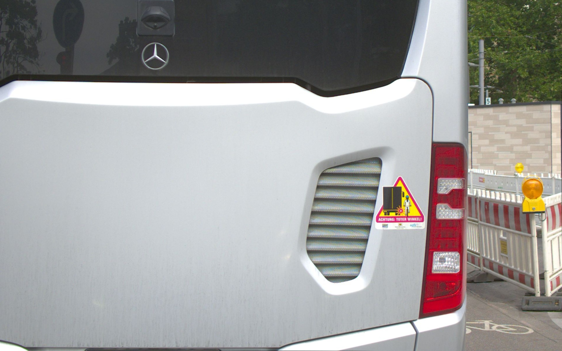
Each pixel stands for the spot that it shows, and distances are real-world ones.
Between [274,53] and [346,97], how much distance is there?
1.06 ft

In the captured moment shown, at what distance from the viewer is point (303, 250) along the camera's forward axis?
3795 mm

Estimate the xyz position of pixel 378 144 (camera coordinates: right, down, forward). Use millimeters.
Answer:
(379, -102, 3828)

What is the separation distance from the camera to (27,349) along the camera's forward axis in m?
3.79

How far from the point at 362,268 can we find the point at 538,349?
4600mm

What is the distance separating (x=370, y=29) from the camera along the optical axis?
12.6 feet

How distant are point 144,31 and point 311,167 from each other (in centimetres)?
88

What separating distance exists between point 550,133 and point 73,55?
25.0 meters

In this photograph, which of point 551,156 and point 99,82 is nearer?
point 99,82

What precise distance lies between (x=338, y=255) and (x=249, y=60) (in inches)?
32.2

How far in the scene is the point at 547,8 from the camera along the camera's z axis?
71817 mm

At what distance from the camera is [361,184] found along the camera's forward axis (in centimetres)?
387

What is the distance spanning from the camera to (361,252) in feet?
12.7

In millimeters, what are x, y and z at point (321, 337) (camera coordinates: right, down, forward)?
(162, 631, 3832)

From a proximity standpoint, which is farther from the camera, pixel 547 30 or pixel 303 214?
pixel 547 30

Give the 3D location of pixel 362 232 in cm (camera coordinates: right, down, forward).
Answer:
(33, 24, 392)

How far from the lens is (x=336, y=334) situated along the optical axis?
12.6 ft

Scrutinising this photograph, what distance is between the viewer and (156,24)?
3.71 meters

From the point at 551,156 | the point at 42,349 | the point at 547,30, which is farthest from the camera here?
the point at 547,30

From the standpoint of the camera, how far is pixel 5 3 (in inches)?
149

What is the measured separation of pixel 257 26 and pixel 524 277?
299 inches

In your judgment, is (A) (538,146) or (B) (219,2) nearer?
(B) (219,2)

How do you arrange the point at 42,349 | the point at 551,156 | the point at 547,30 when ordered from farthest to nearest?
the point at 547,30, the point at 551,156, the point at 42,349
